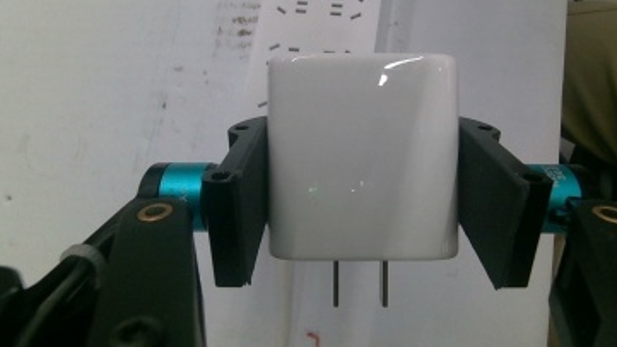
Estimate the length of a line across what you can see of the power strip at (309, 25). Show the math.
Real size ≈ 8.5 cm
Edges: (258, 18), (374, 35)
Size in pixels = sqrt((374 - 258)^2 + (35 - 18)^2) = 117 px
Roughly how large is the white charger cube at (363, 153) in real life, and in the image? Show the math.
Real size ≈ 5.1 cm
Edges: (363, 55), (363, 258)
Size in pixels = 258 - 55 = 203 px
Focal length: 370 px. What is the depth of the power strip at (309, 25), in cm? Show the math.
Distance from the camera = focal length * real size / size in pixels = 370 * 8.5 / 117 = 26.9 cm
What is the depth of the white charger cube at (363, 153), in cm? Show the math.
Distance from the camera = focal length * real size / size in pixels = 370 * 5.1 / 203 = 9.3 cm
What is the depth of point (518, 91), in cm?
26.1
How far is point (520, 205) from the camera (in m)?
0.070
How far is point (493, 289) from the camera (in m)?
0.239
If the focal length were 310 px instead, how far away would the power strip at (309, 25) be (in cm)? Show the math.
Distance from the camera = focal length * real size / size in pixels = 310 * 8.5 / 117 = 22.5 cm
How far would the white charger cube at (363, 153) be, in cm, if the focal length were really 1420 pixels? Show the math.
Distance from the camera = focal length * real size / size in pixels = 1420 * 5.1 / 203 = 35.7 cm
